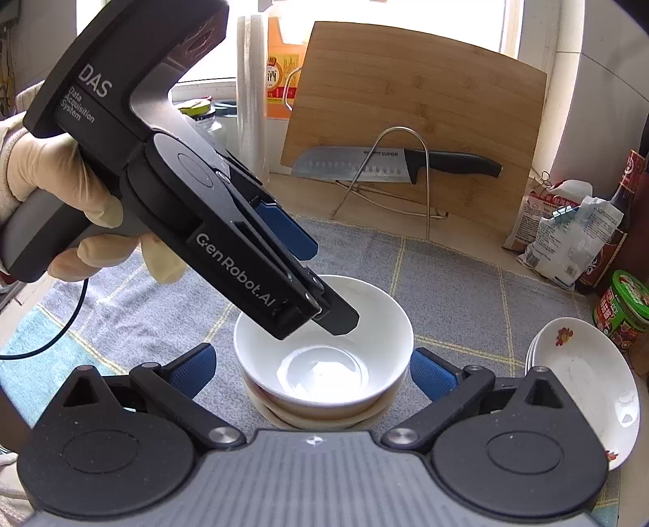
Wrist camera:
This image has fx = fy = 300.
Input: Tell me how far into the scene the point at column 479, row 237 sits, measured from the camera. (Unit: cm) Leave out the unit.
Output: 42.2
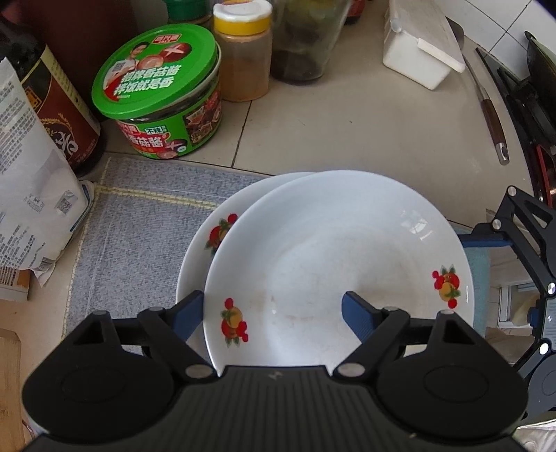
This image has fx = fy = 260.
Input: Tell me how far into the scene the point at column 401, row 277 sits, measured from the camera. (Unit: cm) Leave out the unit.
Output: 15.9
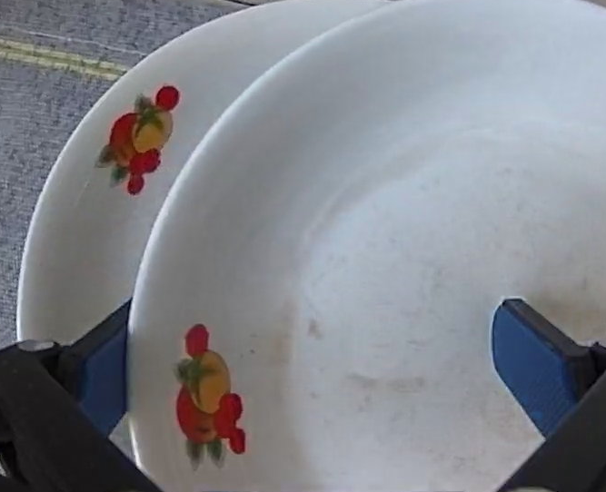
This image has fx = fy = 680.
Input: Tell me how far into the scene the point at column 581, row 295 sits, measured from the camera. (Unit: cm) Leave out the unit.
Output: 16.3
